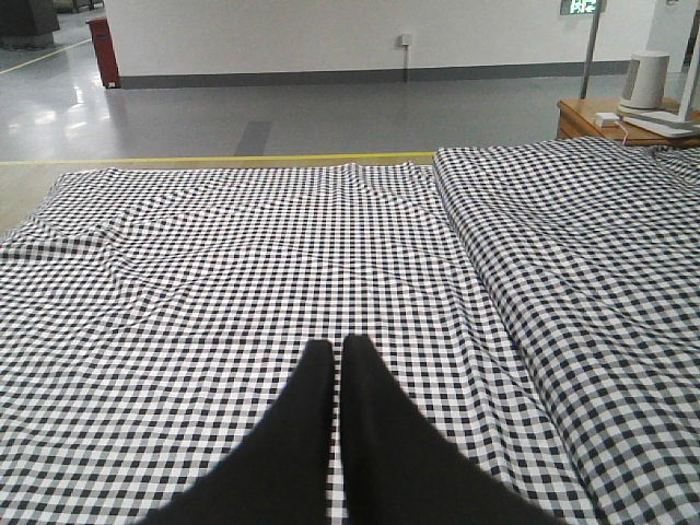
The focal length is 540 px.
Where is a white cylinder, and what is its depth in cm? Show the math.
Location: (642, 93)
Endpoints: (640, 108), (649, 51)
Apparent size = √((649 - 640)² + (108 - 51)²) = 58 px
Real size ≈ 18.1 cm
Depth = focal length · real size / apparent size = 540 · 18.1 / 58 = 168.5 cm
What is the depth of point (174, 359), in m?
0.798
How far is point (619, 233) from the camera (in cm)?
93.9
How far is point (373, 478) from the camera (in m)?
0.067
